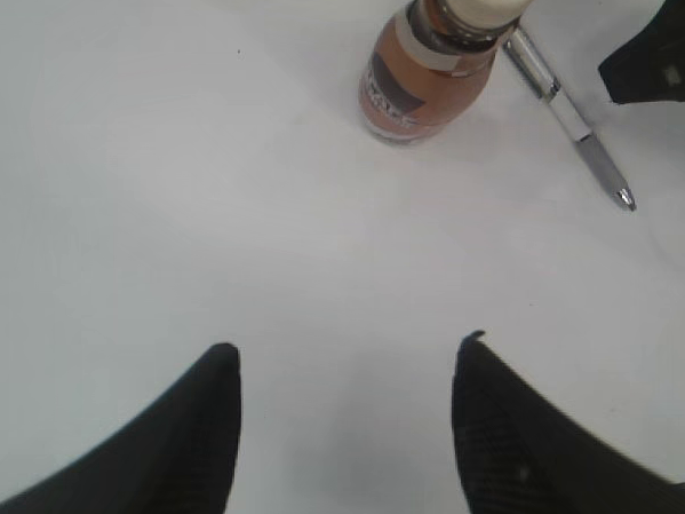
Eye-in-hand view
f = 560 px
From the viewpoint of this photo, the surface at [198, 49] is 33.6 cm away.
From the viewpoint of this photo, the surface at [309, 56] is 34.2 cm away.
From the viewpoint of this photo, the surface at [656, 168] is 36.2 cm away.
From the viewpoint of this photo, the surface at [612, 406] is 36.2 cm away.
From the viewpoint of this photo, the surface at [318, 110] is 34.3 cm away.
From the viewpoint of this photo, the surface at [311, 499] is 34.6 cm away.
